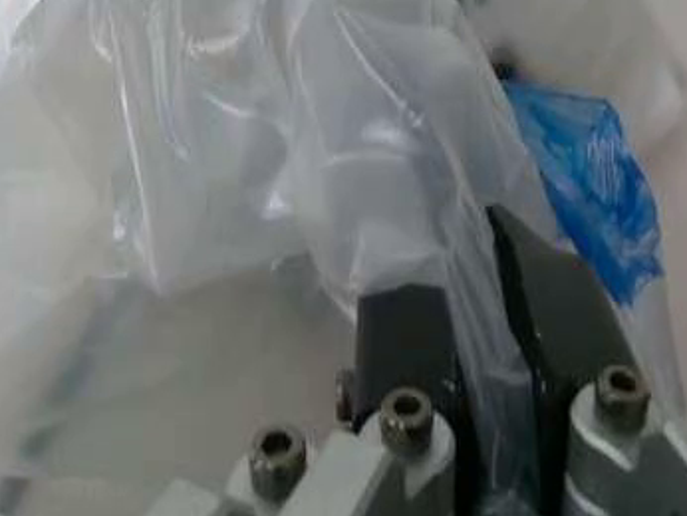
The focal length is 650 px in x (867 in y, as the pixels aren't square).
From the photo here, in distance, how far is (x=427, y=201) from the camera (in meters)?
0.119

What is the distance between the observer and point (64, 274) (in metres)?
0.168

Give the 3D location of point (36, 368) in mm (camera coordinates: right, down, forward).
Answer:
(-80, 21, 174)

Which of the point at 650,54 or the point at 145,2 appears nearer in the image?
the point at 145,2

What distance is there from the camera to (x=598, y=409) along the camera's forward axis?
89mm

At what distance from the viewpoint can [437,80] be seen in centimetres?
12.6

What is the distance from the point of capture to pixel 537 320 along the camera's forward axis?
0.338ft

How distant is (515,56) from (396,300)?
9.86 inches

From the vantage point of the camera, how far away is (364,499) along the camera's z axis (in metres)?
0.074

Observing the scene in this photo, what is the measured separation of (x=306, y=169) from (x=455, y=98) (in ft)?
0.104

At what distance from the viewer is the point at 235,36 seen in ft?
0.459

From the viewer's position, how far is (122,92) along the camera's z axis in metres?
0.152

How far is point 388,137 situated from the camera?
0.123 m

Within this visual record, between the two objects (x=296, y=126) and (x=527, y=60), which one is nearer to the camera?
(x=296, y=126)

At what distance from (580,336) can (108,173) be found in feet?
0.370

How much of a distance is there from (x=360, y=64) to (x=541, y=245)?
4.4 cm

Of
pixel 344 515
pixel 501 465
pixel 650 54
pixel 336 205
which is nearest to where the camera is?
pixel 344 515

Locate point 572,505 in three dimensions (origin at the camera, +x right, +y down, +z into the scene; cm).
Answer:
(3.3, 2.7, 9.2)

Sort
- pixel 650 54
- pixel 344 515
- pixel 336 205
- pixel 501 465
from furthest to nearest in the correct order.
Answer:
pixel 650 54, pixel 336 205, pixel 501 465, pixel 344 515

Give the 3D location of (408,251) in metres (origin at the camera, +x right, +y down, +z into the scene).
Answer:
(0.012, -0.001, 0.116)

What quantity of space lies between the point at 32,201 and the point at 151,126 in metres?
0.042

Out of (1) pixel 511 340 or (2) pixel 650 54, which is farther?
(2) pixel 650 54

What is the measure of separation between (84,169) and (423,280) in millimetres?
93
